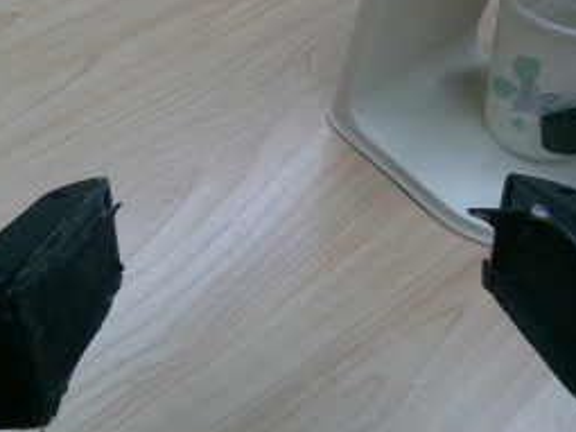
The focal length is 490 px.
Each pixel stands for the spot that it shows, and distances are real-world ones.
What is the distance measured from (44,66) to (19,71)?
0.044 feet

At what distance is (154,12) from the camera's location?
30.3 centimetres

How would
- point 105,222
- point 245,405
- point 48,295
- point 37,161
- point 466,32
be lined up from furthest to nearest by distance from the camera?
1. point 466,32
2. point 37,161
3. point 245,405
4. point 105,222
5. point 48,295

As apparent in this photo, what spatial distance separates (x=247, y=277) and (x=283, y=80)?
124 mm

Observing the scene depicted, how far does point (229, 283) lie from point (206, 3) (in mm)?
194

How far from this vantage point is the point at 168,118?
259mm

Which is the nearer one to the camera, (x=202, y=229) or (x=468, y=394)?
(x=468, y=394)

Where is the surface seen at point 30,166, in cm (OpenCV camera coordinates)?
(-12.6, -2.4, 23.6)

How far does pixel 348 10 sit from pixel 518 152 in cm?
14.5

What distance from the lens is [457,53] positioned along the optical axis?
0.899ft

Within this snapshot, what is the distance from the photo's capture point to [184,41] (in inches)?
11.46

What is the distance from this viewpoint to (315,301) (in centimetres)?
21.2

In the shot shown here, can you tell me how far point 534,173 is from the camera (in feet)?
0.812

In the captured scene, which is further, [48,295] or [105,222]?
[105,222]

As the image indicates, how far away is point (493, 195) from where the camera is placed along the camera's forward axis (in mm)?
236

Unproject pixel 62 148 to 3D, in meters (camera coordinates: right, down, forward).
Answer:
(-0.114, -0.034, 0.243)

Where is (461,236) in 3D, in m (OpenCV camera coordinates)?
(0.083, 0.010, 0.235)

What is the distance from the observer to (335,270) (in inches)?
8.69

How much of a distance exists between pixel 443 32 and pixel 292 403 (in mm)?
194

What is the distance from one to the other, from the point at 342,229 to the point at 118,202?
106mm

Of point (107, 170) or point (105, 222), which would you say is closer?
point (105, 222)

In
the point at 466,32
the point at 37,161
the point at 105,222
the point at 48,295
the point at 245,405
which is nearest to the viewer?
the point at 48,295

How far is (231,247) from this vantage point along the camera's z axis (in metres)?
0.222
